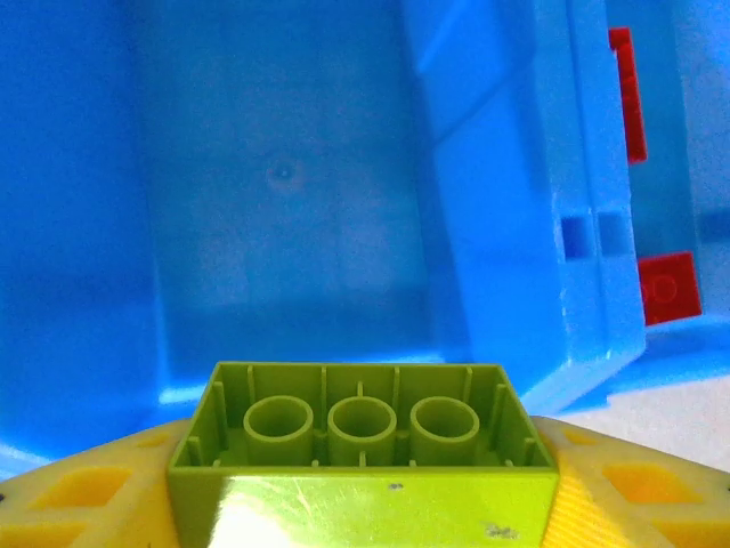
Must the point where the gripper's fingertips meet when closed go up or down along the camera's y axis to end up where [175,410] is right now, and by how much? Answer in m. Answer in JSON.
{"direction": "down", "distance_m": 0.021}

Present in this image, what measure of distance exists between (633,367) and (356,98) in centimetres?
17.0

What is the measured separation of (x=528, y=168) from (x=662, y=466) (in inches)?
3.11

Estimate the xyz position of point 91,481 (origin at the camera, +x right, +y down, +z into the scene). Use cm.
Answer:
(-4.2, 3.2, 6.9)

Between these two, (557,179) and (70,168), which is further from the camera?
(70,168)

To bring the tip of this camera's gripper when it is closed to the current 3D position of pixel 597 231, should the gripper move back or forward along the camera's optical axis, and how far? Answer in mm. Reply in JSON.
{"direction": "forward", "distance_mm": 21}

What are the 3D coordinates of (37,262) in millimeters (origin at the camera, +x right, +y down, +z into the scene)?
(-85, -4, 117)

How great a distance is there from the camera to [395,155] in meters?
0.22

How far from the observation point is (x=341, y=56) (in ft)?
0.71

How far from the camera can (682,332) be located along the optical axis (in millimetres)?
216

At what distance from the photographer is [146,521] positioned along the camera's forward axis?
0.07 metres

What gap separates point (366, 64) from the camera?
8.54 inches

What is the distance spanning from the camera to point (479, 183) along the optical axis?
0.15 metres

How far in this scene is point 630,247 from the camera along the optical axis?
114 mm

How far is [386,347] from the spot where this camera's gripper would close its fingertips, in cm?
12.3

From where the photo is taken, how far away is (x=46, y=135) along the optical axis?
12.9cm

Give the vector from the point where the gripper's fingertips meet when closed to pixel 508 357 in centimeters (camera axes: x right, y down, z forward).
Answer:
(4.8, -0.8, 5.3)

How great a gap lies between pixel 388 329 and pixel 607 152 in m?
0.13

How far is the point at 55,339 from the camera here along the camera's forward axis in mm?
121

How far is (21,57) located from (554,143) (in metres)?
0.14

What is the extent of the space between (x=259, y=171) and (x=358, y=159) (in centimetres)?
4.7

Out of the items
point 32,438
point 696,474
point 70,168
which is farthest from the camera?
point 70,168

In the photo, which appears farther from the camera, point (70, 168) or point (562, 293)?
point (70, 168)

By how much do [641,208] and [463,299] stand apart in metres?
0.13

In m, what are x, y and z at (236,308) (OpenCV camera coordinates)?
(-0.056, 0.015, 0.207)

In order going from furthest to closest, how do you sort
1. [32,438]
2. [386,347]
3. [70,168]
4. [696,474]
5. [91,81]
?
[386,347] > [91,81] > [70,168] > [32,438] > [696,474]

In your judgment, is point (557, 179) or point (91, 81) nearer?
point (557, 179)
